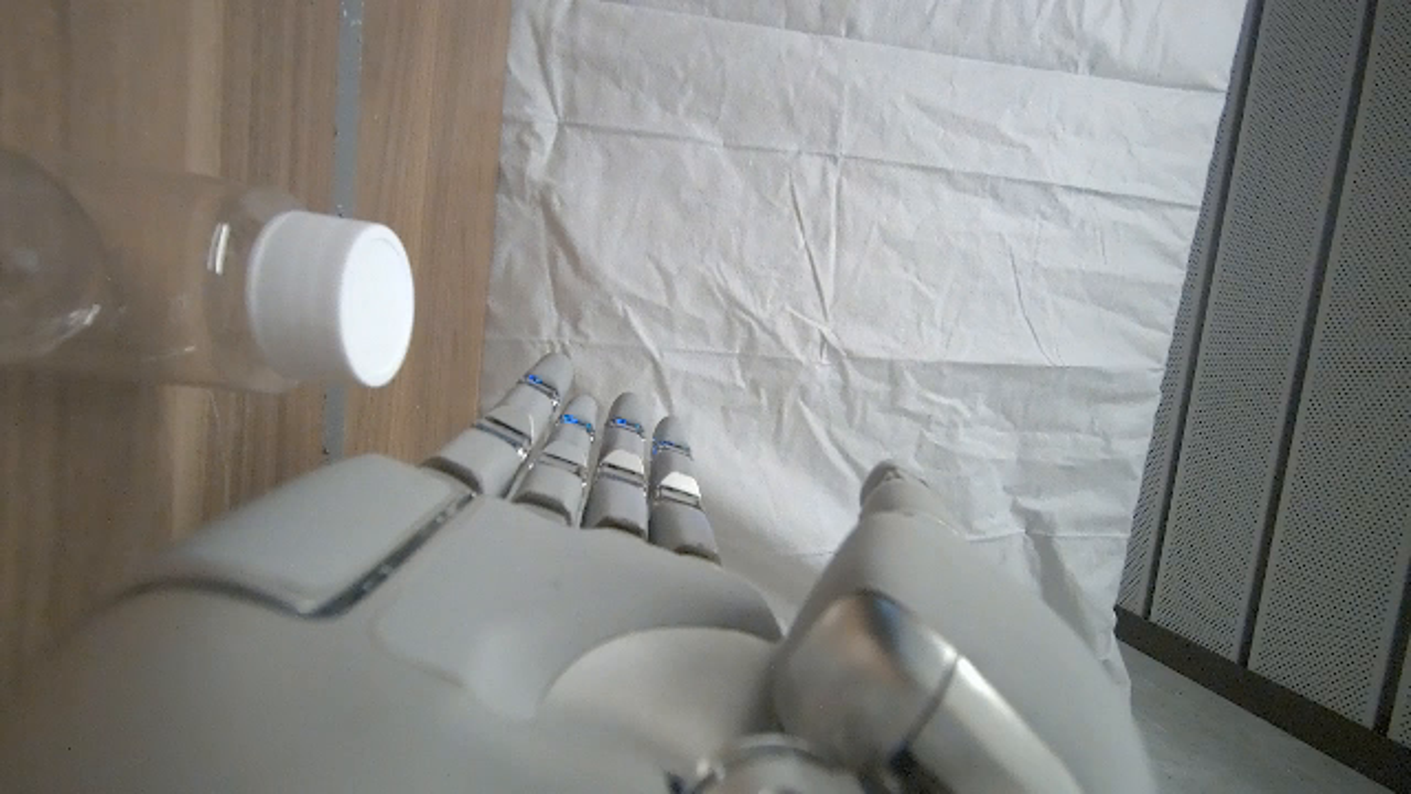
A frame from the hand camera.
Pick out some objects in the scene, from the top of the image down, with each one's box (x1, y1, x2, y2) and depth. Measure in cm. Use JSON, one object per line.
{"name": "white cloth", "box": [481, 0, 1243, 679], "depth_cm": 53.1}
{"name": "clear plastic bottle", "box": [0, 150, 414, 393], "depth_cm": 9.8}

